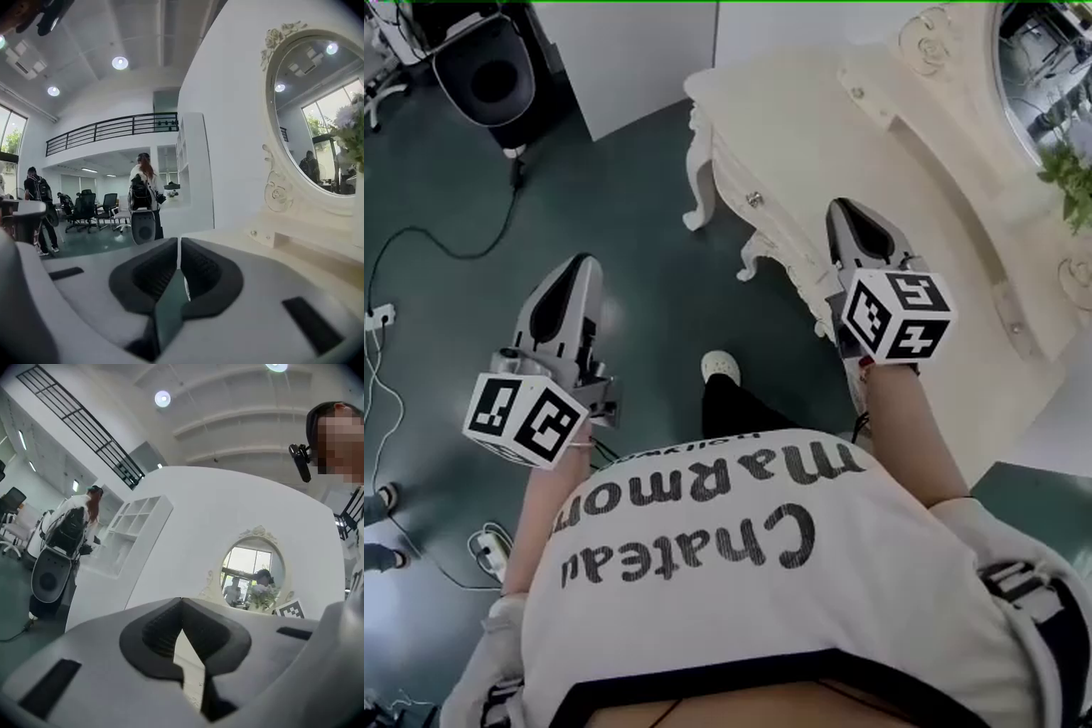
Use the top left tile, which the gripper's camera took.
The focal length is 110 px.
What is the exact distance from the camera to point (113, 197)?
2.673m

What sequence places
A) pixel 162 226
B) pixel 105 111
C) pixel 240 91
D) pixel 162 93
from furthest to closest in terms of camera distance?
1. pixel 162 93
2. pixel 105 111
3. pixel 162 226
4. pixel 240 91

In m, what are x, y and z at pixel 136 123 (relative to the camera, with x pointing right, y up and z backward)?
(-1.578, 2.078, -3.340)

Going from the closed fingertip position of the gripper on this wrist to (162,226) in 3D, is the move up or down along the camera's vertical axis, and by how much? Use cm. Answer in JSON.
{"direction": "down", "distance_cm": 42.4}

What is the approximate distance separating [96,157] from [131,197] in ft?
10.956

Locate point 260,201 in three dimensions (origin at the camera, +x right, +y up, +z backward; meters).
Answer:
(0.422, -0.104, -0.501)

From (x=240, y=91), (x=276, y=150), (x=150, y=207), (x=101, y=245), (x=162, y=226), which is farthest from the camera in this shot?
(x=101, y=245)

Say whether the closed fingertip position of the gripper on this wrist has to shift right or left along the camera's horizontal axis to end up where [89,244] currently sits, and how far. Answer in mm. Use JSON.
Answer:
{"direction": "left", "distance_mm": 1805}

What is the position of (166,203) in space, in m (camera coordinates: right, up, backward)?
(-0.241, -0.329, -1.592)

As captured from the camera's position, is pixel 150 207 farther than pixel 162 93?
No

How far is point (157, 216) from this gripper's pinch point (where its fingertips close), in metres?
1.238

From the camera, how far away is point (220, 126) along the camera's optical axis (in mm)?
857

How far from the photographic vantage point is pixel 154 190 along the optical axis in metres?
1.363

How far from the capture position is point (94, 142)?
116.31 inches

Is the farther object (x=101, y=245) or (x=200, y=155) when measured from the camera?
(x=101, y=245)

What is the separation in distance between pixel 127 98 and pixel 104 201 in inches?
157.70

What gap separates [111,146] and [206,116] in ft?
10.656

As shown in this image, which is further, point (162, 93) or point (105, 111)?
point (162, 93)

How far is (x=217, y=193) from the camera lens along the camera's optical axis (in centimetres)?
103.4

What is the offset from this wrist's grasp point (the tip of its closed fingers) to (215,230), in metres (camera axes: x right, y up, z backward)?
(0.208, -0.229, -0.475)

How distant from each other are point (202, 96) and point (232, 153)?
92.4 cm

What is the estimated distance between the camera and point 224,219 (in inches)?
36.22

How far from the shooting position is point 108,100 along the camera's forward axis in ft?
10.706

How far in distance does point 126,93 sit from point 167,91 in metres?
1.725

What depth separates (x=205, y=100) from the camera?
1055mm

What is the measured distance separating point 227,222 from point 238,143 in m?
0.637

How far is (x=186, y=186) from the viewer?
70.61 inches
